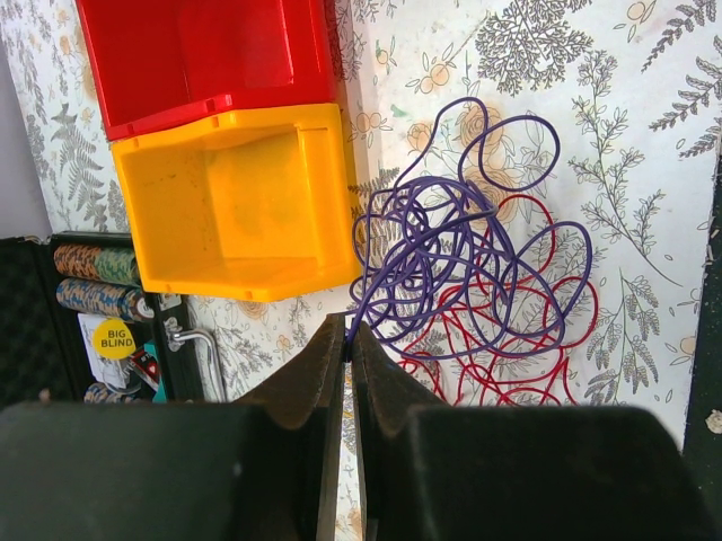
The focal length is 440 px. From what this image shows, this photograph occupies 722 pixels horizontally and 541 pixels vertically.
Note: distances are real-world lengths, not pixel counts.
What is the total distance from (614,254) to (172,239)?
1.064ft

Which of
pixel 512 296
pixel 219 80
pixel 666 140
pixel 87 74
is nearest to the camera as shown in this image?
pixel 666 140

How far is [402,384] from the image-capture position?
0.289ft

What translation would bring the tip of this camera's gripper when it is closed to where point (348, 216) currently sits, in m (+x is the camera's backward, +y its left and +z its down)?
(-0.148, 0.001, -0.057)

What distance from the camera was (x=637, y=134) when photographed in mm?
224

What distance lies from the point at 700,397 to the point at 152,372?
499 mm

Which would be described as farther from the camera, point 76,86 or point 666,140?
point 76,86

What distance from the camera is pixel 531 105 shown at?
0.25 m

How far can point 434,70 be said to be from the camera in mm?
270

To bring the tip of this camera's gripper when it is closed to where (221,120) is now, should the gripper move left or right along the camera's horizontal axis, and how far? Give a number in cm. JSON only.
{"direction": "left", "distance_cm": 7.8}

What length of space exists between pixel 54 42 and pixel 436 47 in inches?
17.52

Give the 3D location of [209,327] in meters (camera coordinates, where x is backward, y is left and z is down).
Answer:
(-0.463, 0.150, 0.055)

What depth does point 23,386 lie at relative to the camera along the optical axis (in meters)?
0.54

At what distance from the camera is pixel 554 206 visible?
0.26 meters

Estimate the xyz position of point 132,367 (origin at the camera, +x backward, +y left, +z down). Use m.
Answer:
(-0.530, 0.265, 0.113)

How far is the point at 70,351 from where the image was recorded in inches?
22.44

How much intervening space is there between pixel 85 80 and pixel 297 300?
1.114ft

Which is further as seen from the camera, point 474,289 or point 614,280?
point 474,289

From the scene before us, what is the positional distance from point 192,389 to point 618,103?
456 millimetres

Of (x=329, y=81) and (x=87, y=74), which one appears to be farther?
(x=87, y=74)

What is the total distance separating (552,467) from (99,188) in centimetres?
57.5

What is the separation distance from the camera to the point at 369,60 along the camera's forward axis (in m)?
0.29

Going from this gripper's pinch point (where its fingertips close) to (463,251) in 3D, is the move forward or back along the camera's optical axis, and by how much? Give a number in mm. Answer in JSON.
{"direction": "forward", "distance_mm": 140}

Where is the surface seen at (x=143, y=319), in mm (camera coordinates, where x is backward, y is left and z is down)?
(-466, 220, 48)

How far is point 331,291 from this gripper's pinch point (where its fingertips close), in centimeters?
21.2

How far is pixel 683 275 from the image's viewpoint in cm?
23.0

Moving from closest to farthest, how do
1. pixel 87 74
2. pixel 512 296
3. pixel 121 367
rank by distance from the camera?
pixel 512 296, pixel 87 74, pixel 121 367
